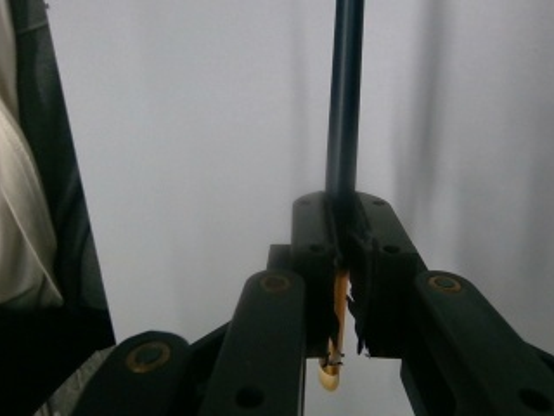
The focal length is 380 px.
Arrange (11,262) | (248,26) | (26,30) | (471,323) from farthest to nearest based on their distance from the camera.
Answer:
(11,262)
(26,30)
(248,26)
(471,323)

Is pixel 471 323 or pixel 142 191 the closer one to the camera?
pixel 471 323

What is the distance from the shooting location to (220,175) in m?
0.181

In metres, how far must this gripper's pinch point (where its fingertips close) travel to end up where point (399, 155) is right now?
0.064

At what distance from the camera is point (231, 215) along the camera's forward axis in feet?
0.602

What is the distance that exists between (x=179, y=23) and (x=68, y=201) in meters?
0.150

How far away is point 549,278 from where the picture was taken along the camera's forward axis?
0.146m

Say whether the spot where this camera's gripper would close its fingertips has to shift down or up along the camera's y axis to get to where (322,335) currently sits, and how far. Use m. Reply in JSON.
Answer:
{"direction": "down", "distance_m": 0.018}

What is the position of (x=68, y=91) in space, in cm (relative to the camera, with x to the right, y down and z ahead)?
(-10.5, -5.9, 19.6)

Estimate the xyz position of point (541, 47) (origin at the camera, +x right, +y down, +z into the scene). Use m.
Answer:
(0.098, -0.059, 0.132)

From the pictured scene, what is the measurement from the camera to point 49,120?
228 mm

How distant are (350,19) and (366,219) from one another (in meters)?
0.045

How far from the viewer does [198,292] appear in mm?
198

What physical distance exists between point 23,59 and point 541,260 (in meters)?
0.280

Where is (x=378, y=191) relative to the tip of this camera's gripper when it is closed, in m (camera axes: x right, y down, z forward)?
(0.028, -0.016, 0.049)

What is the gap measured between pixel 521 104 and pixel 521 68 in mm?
13

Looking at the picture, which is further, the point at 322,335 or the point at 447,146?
the point at 447,146

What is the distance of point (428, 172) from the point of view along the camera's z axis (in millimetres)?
153

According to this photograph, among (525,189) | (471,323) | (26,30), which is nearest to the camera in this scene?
(471,323)

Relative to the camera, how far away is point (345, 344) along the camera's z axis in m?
0.178

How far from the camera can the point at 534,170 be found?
0.462 ft

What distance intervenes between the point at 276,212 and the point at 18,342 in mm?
267

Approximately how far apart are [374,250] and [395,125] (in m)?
0.093

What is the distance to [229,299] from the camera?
7.60 inches

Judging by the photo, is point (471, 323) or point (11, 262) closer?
point (471, 323)

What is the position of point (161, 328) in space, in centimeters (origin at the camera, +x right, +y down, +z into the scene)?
(-6.3, 6.6, 20.9)

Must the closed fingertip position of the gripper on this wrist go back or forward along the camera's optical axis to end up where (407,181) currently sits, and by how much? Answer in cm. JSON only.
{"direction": "forward", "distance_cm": 4.4}
